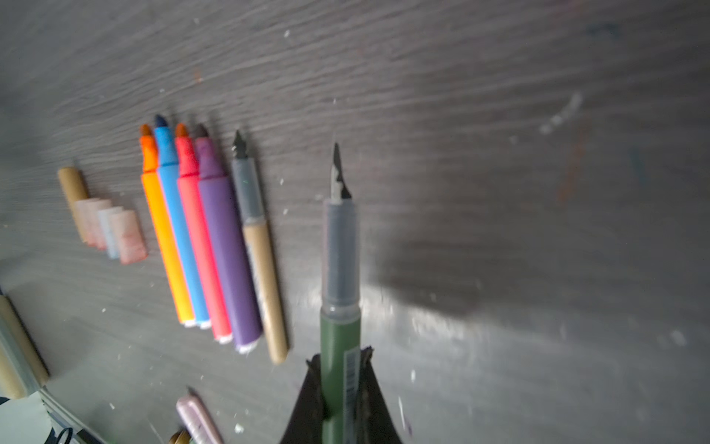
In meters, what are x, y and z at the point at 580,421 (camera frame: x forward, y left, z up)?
(0.092, -0.089, -0.069)

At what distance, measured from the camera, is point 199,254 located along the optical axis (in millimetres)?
141

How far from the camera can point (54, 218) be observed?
0.839 ft

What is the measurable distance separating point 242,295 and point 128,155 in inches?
4.98

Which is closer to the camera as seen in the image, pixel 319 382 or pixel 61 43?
pixel 319 382

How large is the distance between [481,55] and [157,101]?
0.167m

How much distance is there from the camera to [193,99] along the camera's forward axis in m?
0.132

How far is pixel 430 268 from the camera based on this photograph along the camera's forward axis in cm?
10.2

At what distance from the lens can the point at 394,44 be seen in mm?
87

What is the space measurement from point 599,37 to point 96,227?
29.1 centimetres

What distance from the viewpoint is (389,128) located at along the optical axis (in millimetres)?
95

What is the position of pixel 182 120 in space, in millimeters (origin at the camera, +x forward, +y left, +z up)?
(140, 89, 55)

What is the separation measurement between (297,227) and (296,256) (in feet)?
0.049

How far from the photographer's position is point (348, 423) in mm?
65

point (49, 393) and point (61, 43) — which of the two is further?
point (49, 393)

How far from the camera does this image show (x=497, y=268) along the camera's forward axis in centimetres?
9.2

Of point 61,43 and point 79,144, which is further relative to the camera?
point 79,144
